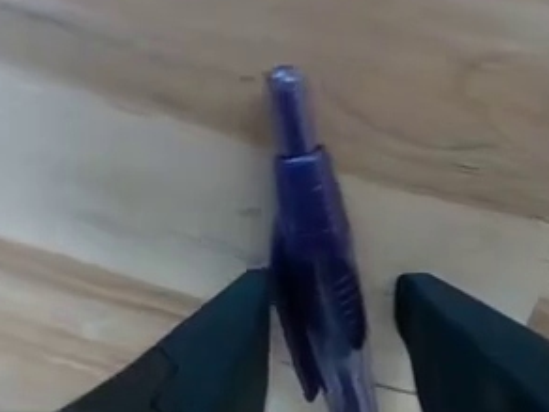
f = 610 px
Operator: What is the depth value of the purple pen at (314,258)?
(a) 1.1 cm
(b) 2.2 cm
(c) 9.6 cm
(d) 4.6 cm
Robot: c
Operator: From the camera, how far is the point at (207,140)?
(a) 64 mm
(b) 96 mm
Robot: b
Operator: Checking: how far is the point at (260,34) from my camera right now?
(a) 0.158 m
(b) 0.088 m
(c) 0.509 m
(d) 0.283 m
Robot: b
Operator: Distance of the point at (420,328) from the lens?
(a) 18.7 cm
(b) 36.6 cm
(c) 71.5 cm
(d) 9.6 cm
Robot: d
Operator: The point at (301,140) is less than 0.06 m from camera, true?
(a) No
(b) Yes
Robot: a
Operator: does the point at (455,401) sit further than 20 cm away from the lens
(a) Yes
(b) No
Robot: b
